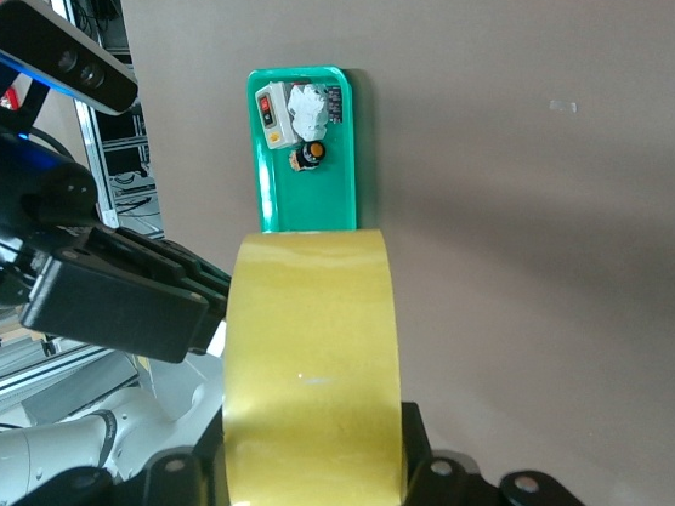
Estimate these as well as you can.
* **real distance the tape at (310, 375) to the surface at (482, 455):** 67.0 centimetres
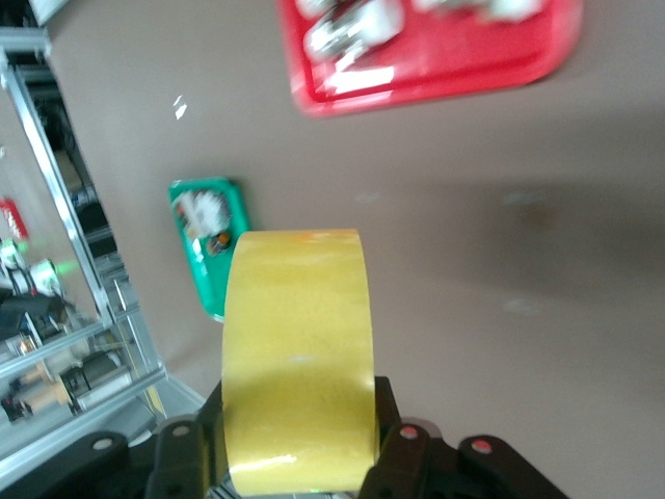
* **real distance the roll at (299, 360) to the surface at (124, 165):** 116.9 centimetres
